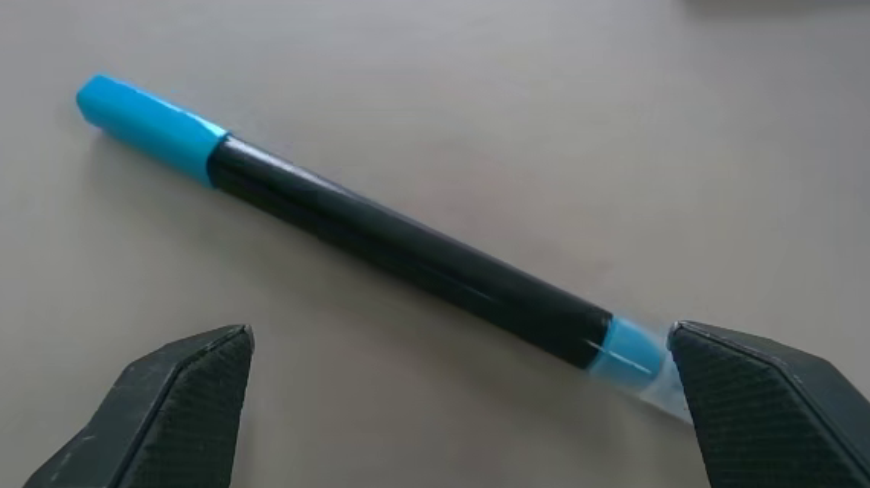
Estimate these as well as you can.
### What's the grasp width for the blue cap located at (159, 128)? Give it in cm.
1.1 cm.

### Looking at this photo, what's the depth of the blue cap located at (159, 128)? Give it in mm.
120 mm.

